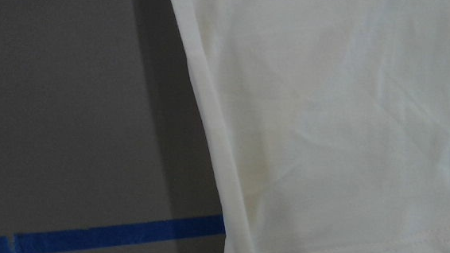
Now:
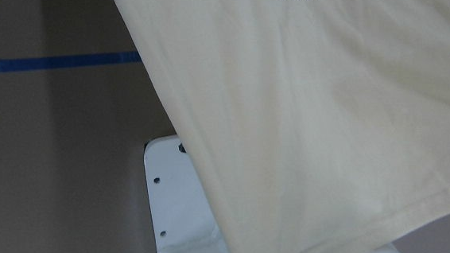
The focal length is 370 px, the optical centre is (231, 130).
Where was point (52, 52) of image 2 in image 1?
[109, 217]
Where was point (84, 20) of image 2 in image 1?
[167, 162]
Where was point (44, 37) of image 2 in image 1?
[97, 193]
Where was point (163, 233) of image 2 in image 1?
out of view
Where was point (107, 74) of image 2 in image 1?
out of view
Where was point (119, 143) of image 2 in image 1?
out of view
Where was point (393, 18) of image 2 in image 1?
out of view
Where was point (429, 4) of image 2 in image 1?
out of view
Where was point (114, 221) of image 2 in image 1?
out of view
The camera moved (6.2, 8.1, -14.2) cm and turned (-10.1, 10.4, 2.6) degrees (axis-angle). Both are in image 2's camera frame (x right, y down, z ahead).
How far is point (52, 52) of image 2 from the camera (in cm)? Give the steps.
Same point in image 1: (109, 217)
Lens distortion: small
Corrected for the turn = (109, 217) rotated by (10.1, -10.4, -2.6) degrees = (36, 161)
Disparity in y = 161 - 52 = 109 px
Pixels from centre = 161 - 130 = 31 px
Depth = (focal length * move down - pixels from centre * move ahead) / disparity = (370 * 8.1 - 31 * (-14.2)) / 109 = (2997 - (-440.2)) / 109 = 3437.2 / 109 = 31.5 cm
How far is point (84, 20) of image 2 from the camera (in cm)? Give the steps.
Same point in image 1: (167, 162)
Lens distortion: small
Corrected for the turn = (167, 162) rotated by (10.1, -10.4, -2.6) degrees = (95, 101)
Disparity in y = 101 - 20 = 81 px
Pixels from centre = 101 - 130 = -29 px
Depth = (focal length * move down - pixels from centre * move ahead) / disparity = (370 * 8.1 - (-29) * (-14.2)) / 81 = (2997 - 411.8) / 81 = 2585.2 / 81 = 31.9 cm
